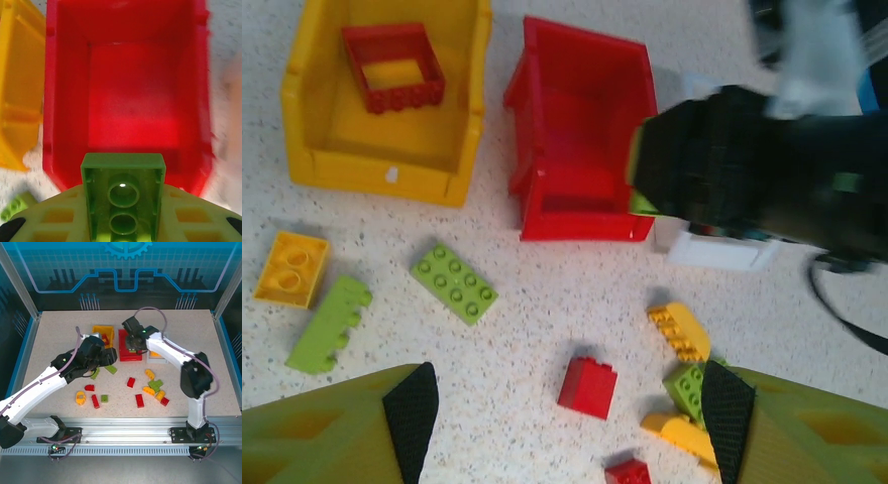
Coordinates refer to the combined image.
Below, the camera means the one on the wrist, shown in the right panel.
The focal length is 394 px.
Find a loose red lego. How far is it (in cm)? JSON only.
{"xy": [587, 386], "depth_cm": 30.9}
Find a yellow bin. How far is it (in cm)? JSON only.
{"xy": [382, 151], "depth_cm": 32.3}
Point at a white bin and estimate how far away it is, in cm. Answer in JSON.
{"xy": [716, 250], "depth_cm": 38.0}
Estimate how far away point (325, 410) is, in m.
0.070
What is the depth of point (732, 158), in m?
0.169
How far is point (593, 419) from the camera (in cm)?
33.5
